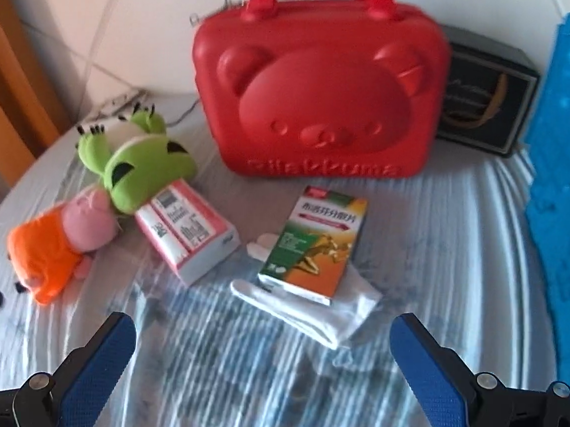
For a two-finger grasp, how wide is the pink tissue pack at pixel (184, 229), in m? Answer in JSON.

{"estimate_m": 0.079}

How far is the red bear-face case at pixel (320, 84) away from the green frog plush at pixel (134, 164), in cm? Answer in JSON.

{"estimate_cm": 23.3}

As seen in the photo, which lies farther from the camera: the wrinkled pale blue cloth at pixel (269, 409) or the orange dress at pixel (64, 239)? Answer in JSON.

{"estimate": "orange dress"}

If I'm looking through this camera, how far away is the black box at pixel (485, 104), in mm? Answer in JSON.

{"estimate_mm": 341}

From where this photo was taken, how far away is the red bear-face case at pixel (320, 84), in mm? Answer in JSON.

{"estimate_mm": 272}

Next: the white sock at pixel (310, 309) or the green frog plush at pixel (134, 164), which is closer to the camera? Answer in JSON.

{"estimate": "white sock"}

